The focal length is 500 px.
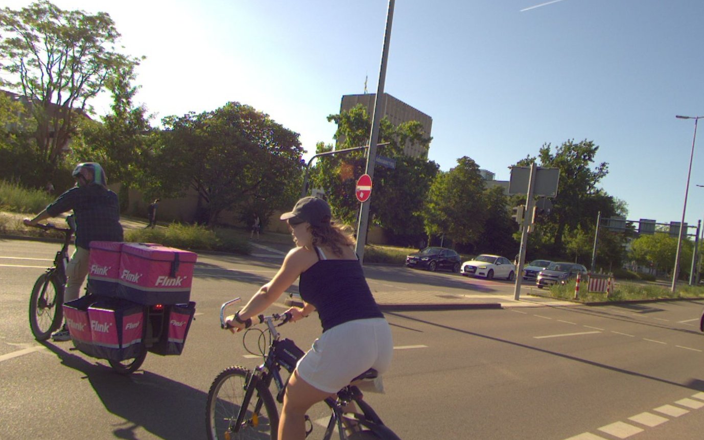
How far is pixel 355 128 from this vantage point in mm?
42507

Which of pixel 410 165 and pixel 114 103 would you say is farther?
pixel 410 165

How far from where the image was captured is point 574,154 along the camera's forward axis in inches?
2898

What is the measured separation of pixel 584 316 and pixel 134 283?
13702 mm

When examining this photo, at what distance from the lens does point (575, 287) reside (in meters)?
20.7

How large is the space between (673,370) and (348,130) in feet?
117

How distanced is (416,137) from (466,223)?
57.2 ft

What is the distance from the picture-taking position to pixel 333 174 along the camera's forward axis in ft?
146

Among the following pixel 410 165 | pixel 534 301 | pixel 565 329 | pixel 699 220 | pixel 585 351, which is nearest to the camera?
pixel 585 351

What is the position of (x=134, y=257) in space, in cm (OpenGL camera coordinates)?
(-180, -30, -433)

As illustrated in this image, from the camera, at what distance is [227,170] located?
1125 inches

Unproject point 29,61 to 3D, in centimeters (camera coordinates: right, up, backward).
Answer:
(-2803, 1329, -4686)

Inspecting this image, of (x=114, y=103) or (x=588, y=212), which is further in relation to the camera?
(x=588, y=212)

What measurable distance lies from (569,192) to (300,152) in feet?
168

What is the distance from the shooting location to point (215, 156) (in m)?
28.9

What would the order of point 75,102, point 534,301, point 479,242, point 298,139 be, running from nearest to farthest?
point 534,301 → point 298,139 → point 75,102 → point 479,242

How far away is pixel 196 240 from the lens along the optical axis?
22866 millimetres

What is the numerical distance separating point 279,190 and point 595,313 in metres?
18.6

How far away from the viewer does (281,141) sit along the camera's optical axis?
2989 centimetres

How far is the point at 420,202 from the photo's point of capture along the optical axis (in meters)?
41.0

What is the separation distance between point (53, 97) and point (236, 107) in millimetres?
28284

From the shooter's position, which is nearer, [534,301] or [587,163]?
[534,301]

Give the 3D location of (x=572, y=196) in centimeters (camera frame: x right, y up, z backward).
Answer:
(3143, 321, -6964)
